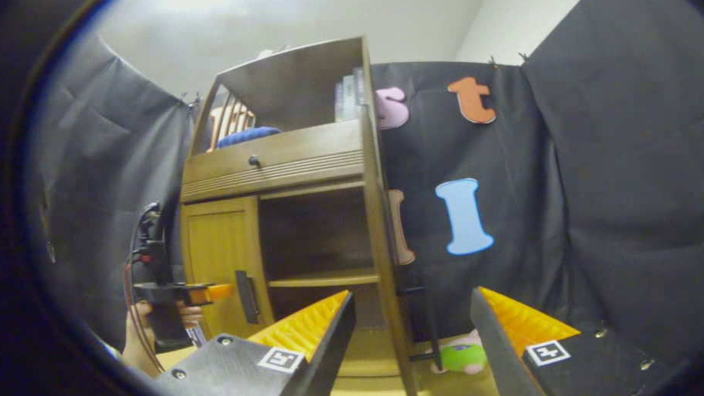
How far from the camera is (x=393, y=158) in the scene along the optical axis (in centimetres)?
91.7

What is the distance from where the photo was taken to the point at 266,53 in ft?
2.629

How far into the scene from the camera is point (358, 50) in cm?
73.6

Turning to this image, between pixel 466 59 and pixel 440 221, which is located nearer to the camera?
pixel 440 221

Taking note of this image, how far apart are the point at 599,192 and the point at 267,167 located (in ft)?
3.394

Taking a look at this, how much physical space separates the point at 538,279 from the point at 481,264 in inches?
10.41

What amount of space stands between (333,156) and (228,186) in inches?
10.82

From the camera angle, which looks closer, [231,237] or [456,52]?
[231,237]

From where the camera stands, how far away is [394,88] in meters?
1.002

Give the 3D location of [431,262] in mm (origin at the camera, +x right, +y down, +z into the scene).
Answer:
(266, 255, 785)

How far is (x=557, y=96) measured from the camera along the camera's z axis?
2.286 ft

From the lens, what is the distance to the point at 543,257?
694mm

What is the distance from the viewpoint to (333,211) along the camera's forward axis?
858mm

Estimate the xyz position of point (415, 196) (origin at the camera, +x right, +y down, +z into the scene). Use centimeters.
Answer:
(22.9, -0.6, 86.4)

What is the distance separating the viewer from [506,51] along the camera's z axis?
3.776 feet

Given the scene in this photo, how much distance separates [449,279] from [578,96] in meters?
0.975

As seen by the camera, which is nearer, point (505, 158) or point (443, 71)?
point (505, 158)

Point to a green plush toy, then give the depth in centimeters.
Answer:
(464, 358), 41.6 centimeters
